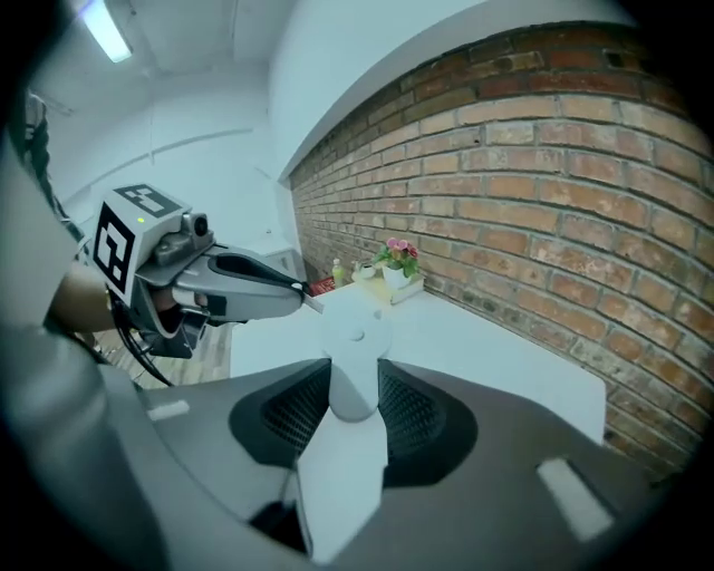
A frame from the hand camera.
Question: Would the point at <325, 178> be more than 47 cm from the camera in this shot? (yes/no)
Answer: yes

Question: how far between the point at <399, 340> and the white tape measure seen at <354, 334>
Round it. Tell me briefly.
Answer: roughly 29 cm

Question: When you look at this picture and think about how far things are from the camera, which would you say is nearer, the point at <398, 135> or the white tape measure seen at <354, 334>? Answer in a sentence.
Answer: It looks like the white tape measure seen at <354, 334> is nearer.

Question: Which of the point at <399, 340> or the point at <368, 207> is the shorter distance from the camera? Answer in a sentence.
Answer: It's the point at <399, 340>.

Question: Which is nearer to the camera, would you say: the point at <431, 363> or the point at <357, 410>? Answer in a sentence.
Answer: The point at <357, 410> sits closer.

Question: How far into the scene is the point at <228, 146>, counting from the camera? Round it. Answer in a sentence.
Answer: I'd say 130 cm.

